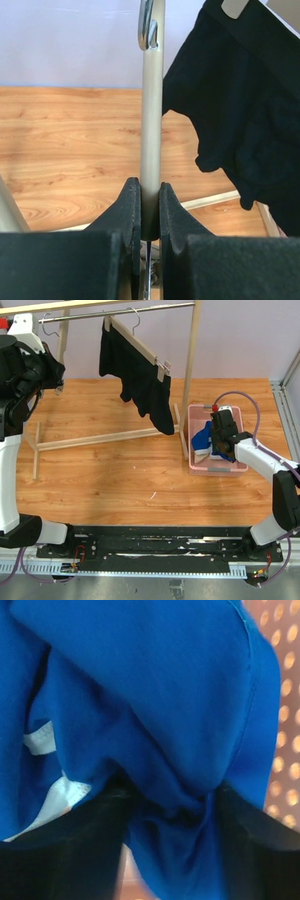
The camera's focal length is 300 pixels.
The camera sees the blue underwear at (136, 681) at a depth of 10.6 cm.
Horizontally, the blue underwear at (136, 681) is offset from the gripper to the left.
